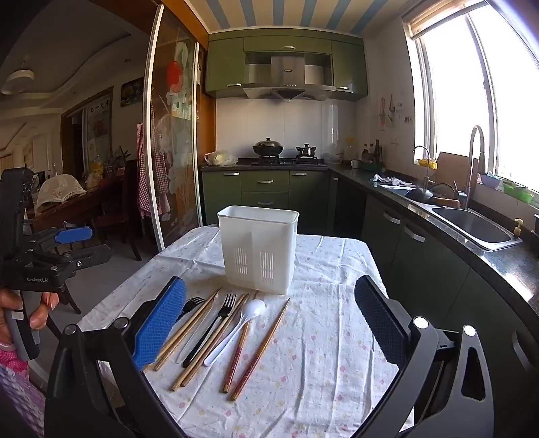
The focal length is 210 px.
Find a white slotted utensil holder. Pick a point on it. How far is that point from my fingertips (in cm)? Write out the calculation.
Where the fingertips would meet: pixel (269, 279), depth ≈ 12.9 cm
White slotted utensil holder: pixel (258, 249), depth ≈ 36.9 cm
Forward = object depth - fingertip depth = 36.9 - 12.9 = 24.0 cm
Right of the fingertips ≈ -1.7 cm
Down from the fingertips ≈ 1.2 cm
Distance = √(forward² + right² + down²) = √(24.0² + (-1.7)² + 1.2²) = 24.1 cm
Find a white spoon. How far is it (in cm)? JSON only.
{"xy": [238, 329], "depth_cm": 31.1}
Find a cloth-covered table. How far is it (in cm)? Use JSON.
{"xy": [320, 337], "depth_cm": 29.0}
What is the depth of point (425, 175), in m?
1.159
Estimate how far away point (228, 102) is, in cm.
218.0
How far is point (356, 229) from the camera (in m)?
1.274
